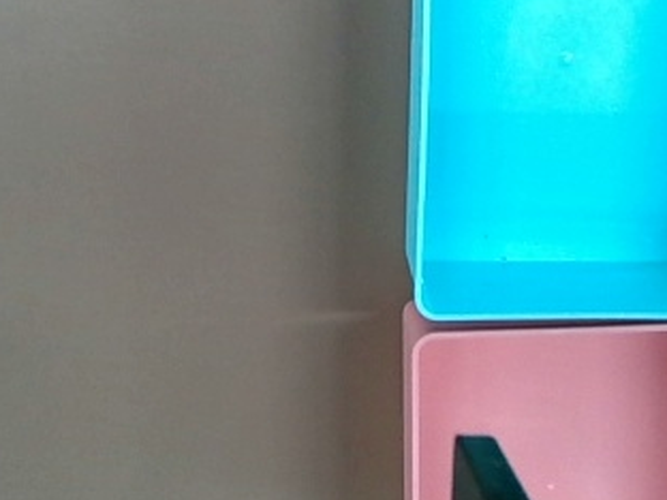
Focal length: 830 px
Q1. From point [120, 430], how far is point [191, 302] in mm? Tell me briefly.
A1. About 116 millimetres, straight-line.

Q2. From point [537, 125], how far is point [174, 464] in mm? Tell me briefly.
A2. About 376 millimetres, straight-line.

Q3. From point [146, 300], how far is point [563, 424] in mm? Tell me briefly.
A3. About 331 millimetres, straight-line.

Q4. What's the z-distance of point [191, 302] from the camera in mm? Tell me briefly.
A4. Its depth is about 622 millimetres.

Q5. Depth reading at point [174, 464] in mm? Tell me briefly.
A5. 652 millimetres or so.

